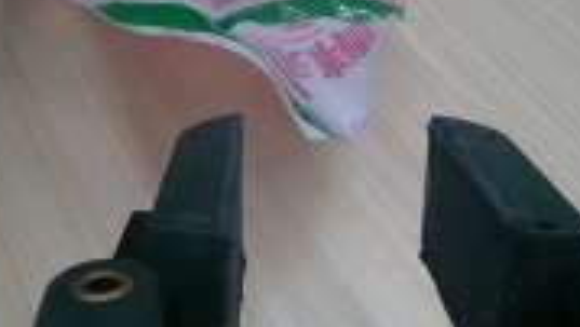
From the camera, how far is point column 37, row 199 (millimetres)? 208
Please compute the straight-line distance between point column 199, row 157 and point column 432, row 72. In millimetres, please. 212
Guess how far point column 432, row 72 is from the lens. In millimetres, please. 288
What's the distance between point column 66, row 293 and point column 160, row 101 (millimetres)? 180
Now determine: point column 66, row 293 or point column 160, row 101, which is farther from the camera? point column 160, row 101
What depth would a depth sensor at the camera report for point column 199, row 157 (millimetres)? 91
distance camera point column 153, row 72
In millimetres, please. 251
